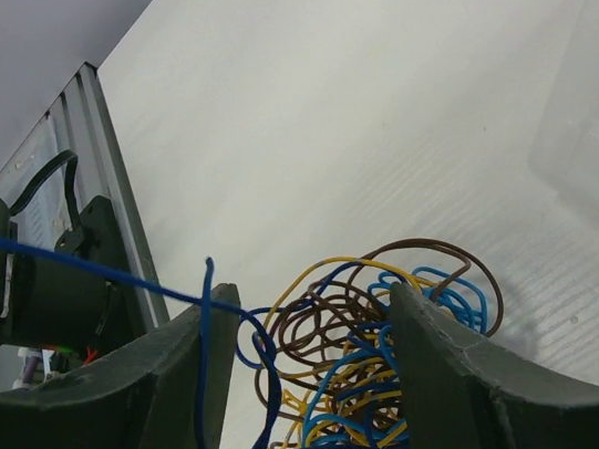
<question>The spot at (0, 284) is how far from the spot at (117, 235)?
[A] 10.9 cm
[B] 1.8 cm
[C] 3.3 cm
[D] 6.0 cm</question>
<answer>[A]</answer>
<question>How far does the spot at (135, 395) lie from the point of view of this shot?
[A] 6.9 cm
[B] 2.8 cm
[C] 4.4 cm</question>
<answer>[A]</answer>
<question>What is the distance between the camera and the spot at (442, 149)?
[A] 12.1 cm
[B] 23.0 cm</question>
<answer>[B]</answer>
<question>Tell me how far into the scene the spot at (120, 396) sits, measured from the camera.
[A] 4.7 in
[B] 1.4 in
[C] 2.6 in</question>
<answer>[C]</answer>
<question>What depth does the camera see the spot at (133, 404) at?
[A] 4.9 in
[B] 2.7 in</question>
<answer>[B]</answer>
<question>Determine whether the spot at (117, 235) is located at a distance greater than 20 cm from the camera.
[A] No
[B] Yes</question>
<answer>[B]</answer>
